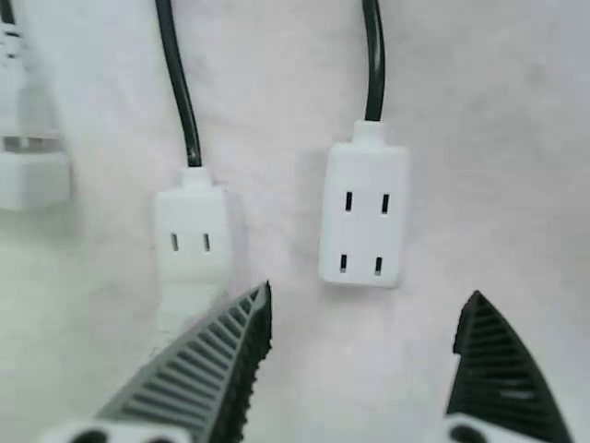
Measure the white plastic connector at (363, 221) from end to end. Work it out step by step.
Real size: about 5.8 cm
Edge pixels: (359, 285), (371, 122)
Size in the image = sqrt((371 - 359)^2 + (285 - 122)^2) = 163 px
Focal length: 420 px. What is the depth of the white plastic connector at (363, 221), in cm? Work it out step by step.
Depth = focal length * real size / size in the image = 420 * 5.8 / 163 = 14.9 cm
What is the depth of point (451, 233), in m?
0.157
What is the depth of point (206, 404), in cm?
8.2
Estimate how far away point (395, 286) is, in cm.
15.0
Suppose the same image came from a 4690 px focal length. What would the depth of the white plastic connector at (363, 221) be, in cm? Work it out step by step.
Depth = focal length * real size / size in the image = 4690 * 5.8 / 163 = 166.9 cm
